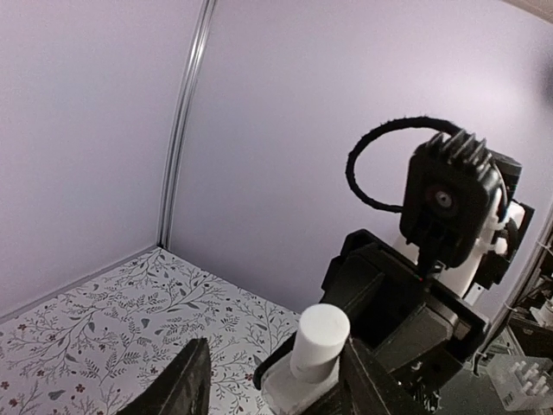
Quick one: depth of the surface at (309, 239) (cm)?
74.7 centimetres
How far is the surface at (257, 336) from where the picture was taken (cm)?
61.5 centimetres
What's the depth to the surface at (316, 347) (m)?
0.079 metres
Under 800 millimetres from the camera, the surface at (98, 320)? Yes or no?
yes
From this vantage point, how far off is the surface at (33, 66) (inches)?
14.3 inches
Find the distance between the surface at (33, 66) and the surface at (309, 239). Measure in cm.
72.9 centimetres
